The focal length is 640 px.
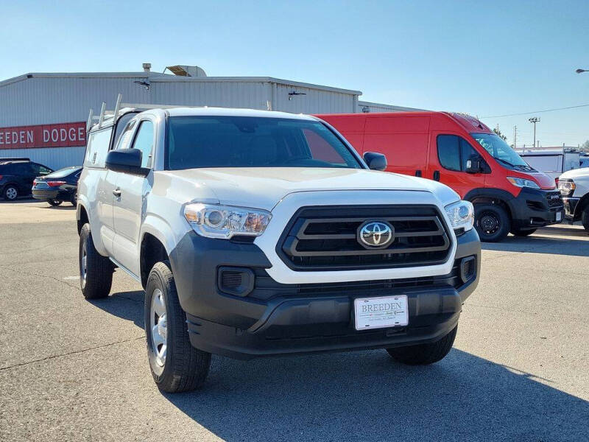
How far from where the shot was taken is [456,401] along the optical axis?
386cm

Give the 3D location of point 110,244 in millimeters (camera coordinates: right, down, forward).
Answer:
(-1605, 203, 5609)

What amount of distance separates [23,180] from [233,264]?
80.9 feet

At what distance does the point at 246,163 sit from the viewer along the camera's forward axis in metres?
4.74

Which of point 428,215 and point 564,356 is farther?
point 564,356

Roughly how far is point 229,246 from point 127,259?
1978 millimetres

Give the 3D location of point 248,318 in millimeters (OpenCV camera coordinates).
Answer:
(-240, 508, 3342)

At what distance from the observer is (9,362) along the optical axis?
4.54m

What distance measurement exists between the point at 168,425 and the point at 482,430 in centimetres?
168

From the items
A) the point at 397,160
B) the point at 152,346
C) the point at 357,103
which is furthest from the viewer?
the point at 357,103

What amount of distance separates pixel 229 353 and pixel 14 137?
114 feet

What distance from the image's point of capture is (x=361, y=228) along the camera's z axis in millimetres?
3498

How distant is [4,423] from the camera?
3467 millimetres

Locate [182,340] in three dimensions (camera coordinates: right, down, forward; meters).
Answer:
(-0.64, 0.69, 3.68)

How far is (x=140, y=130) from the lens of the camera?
5.43m

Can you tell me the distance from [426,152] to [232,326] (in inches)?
392

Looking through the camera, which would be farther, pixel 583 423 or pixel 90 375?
pixel 90 375

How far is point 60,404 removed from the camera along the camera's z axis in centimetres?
376

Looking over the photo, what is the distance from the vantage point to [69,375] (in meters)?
4.27

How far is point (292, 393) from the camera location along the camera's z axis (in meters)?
3.99

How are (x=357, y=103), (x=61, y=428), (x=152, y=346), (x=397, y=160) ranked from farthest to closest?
(x=357, y=103)
(x=397, y=160)
(x=152, y=346)
(x=61, y=428)

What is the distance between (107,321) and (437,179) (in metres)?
8.37
